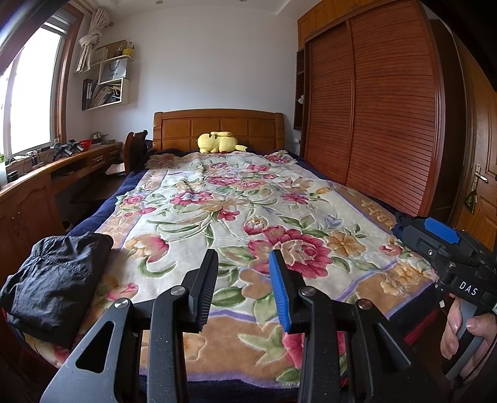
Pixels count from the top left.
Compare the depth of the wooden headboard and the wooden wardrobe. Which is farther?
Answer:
the wooden headboard
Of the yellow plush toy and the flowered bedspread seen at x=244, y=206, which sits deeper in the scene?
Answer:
the yellow plush toy
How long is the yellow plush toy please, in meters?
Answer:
approximately 0.37 meters
